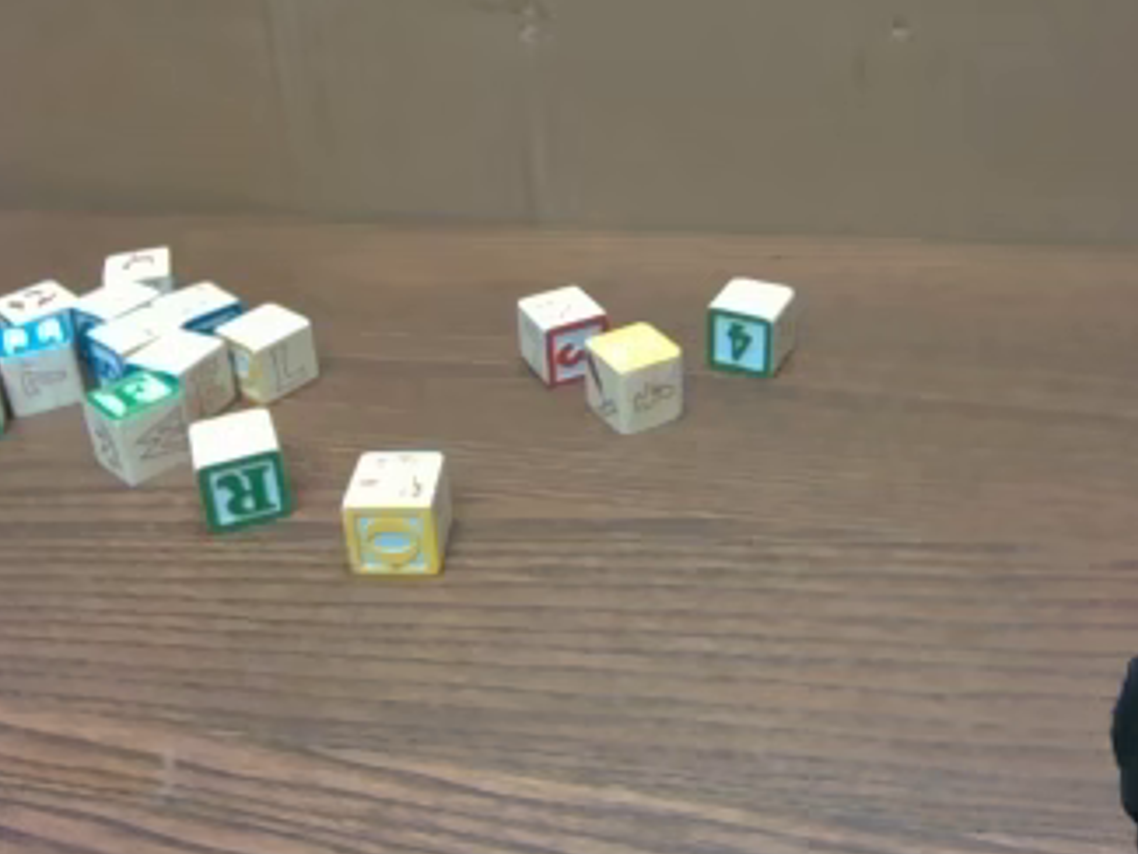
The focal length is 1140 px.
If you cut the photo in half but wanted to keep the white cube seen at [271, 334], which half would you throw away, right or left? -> right
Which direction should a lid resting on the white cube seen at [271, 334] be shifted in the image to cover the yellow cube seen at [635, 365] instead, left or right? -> right
